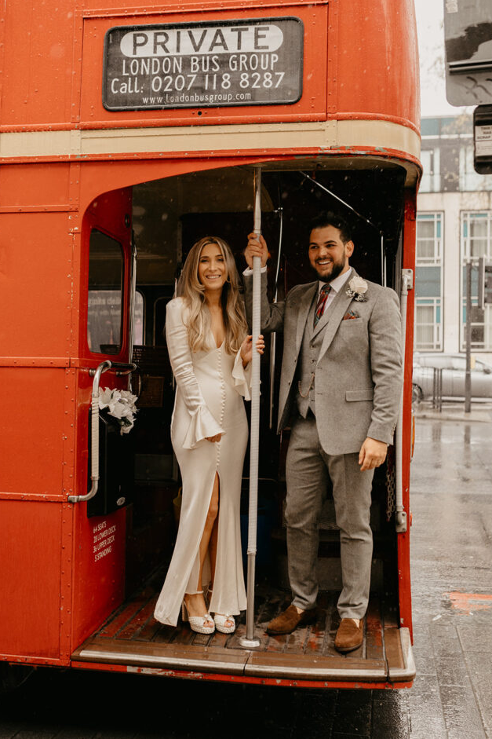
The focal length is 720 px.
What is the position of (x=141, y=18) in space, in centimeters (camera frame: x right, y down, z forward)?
(-50, -167, 342)

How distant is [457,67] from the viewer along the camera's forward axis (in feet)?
15.3

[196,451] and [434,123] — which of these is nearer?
[196,451]

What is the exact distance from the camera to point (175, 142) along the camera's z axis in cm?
339

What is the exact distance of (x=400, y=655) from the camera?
3395 millimetres

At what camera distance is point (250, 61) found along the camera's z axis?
3334 millimetres

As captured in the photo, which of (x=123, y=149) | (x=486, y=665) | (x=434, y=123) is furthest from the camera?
(x=434, y=123)

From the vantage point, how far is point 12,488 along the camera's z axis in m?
3.48

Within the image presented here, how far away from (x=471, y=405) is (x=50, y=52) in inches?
735

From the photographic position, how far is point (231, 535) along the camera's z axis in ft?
12.9

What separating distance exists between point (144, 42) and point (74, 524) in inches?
91.3

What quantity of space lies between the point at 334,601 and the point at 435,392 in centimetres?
1717

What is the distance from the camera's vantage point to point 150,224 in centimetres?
556

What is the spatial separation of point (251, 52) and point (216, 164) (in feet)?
1.75

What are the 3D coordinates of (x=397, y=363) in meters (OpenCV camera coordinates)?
(0.75, -0.03, 3.55)

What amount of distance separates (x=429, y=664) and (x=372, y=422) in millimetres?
1826

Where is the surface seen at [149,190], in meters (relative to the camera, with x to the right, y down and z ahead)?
(-0.65, -1.21, 4.84)

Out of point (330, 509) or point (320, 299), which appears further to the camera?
point (330, 509)

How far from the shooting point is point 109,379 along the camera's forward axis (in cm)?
381

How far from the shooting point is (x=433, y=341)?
29.5 metres

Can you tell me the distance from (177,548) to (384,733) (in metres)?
1.38

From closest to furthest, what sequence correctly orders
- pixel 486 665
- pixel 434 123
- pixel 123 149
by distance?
pixel 123 149, pixel 486 665, pixel 434 123

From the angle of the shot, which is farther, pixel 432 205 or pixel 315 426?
pixel 432 205
